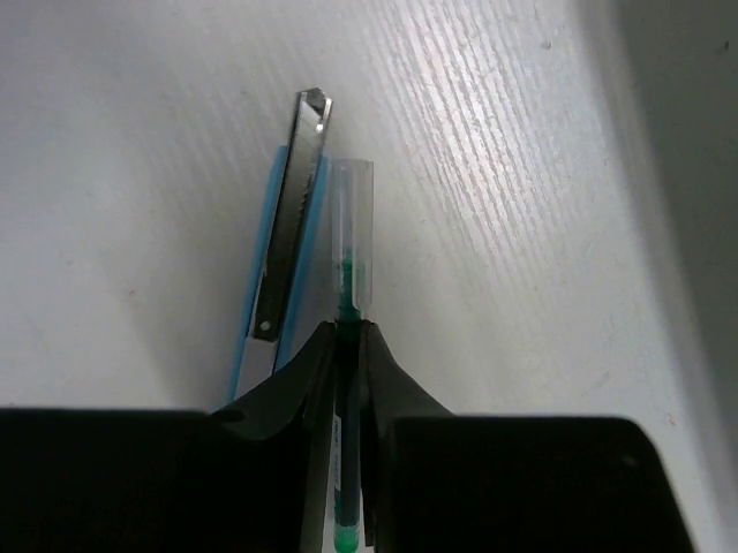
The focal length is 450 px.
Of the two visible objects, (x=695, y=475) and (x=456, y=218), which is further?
(x=695, y=475)

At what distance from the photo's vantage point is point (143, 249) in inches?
6.02

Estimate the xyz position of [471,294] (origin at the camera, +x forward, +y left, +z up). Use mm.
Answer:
(156, -35, -4)

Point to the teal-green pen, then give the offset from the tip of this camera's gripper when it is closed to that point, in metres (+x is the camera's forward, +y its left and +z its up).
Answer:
(348,277), offset (0.001, 0.001, 0.019)

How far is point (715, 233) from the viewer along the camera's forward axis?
149 millimetres

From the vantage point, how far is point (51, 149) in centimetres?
14.5

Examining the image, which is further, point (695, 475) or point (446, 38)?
point (695, 475)

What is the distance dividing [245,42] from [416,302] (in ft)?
0.324

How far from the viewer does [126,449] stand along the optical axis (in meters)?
0.032

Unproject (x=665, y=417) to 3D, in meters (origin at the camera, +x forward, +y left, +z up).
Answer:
(0.167, -0.111, -0.050)

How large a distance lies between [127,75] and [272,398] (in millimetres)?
116

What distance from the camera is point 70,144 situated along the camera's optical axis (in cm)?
14.4

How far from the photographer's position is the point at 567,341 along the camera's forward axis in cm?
16.0

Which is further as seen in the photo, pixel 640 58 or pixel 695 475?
pixel 695 475

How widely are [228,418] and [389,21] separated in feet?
0.398

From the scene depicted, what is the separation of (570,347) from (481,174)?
2.74 inches

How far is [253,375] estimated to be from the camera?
15.8 centimetres

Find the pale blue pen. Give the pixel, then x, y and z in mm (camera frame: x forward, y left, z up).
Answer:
(288, 213), at (146, 26, 23)

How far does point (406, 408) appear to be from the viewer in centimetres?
8.2
